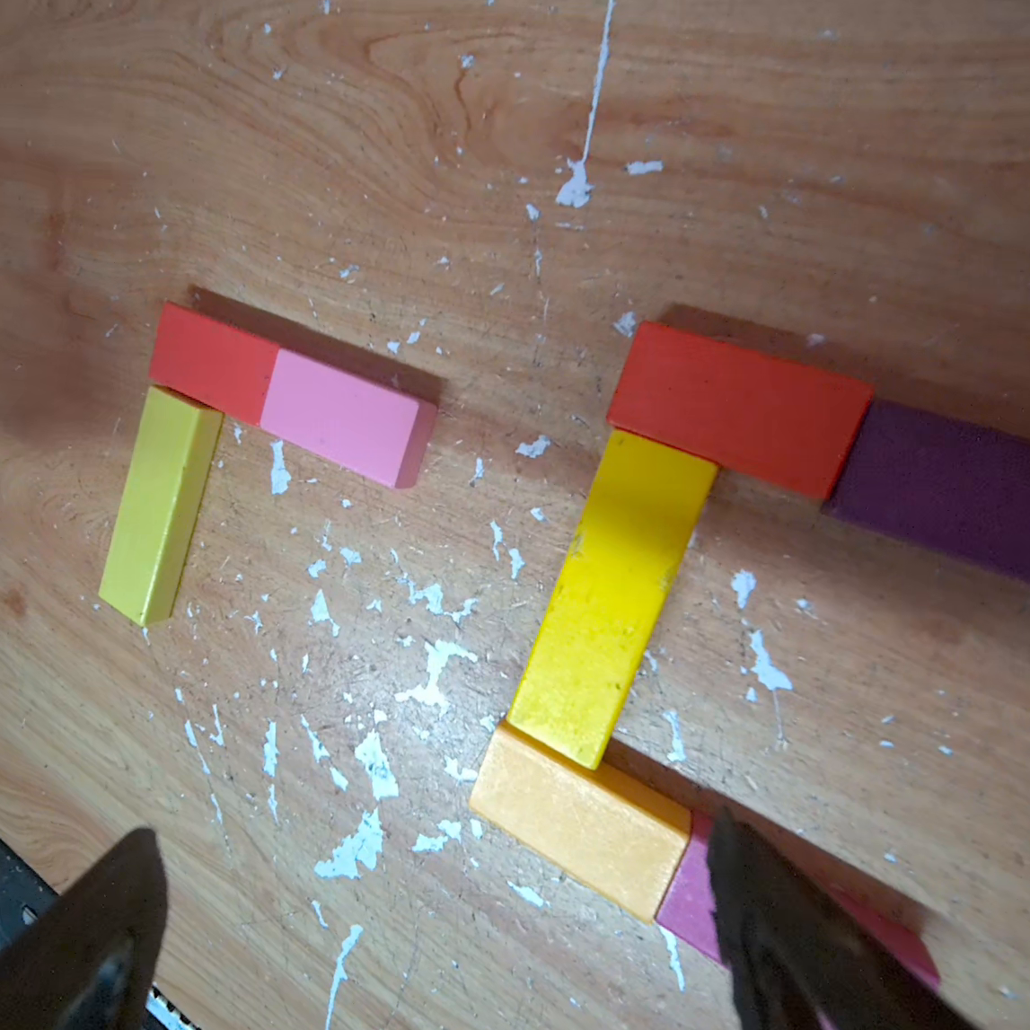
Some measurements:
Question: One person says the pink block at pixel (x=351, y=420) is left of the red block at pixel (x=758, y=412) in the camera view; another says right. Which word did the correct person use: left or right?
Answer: left

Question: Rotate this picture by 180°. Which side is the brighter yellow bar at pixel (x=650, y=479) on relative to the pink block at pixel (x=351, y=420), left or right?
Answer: left

